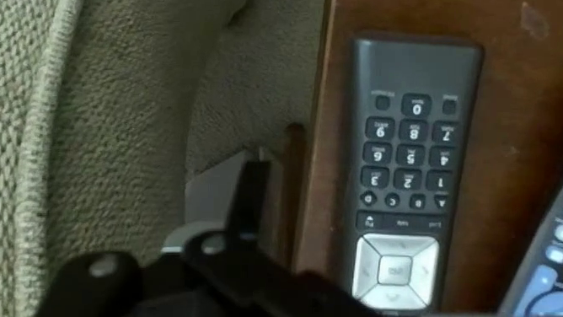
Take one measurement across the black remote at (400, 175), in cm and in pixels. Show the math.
True size ~ 4.4 cm
Endpoints: (348, 171), (459, 180)
Size in the image = sqrt((459 - 348)**2 + (180 - 171)**2) = 111 px
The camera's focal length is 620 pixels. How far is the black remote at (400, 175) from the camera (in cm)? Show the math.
Depth = focal length * true size / size in the image = 620 * 4.4 / 111 = 24.6 cm
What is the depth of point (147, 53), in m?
0.27
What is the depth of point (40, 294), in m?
0.17
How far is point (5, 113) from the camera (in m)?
0.19
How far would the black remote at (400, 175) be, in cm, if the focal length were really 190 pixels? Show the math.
Depth = focal length * true size / size in the image = 190 * 4.4 / 111 = 7.5 cm
